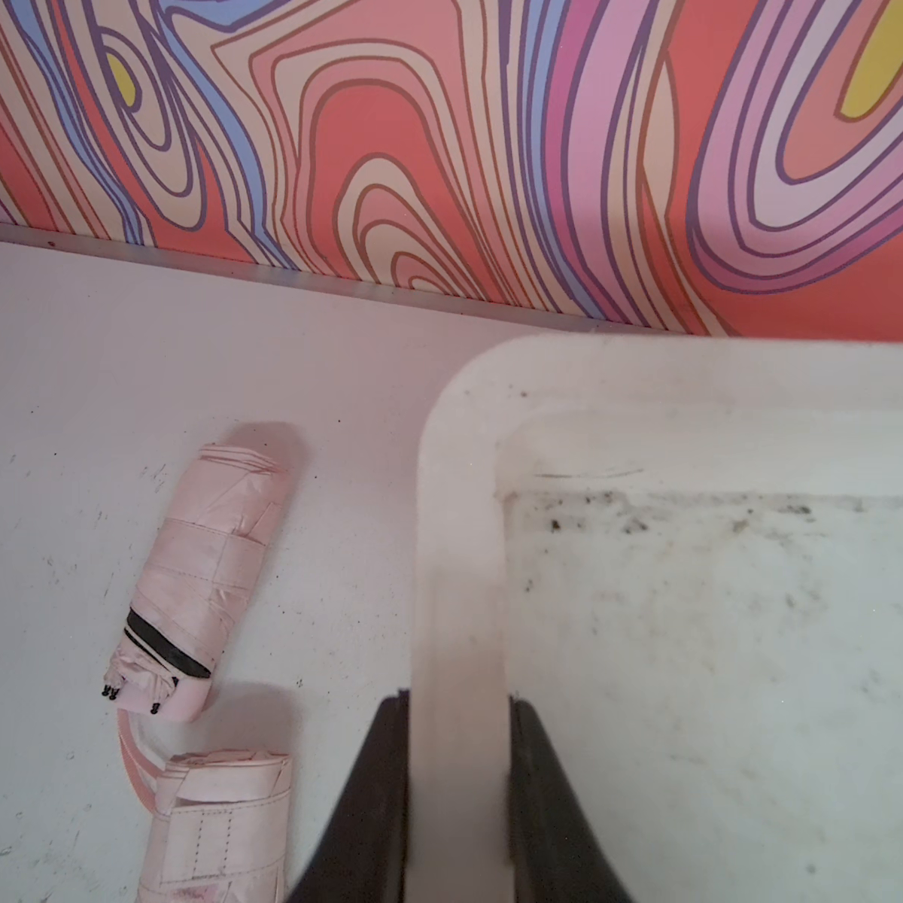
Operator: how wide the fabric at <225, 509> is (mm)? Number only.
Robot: 65
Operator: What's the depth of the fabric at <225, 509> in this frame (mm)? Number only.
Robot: 318
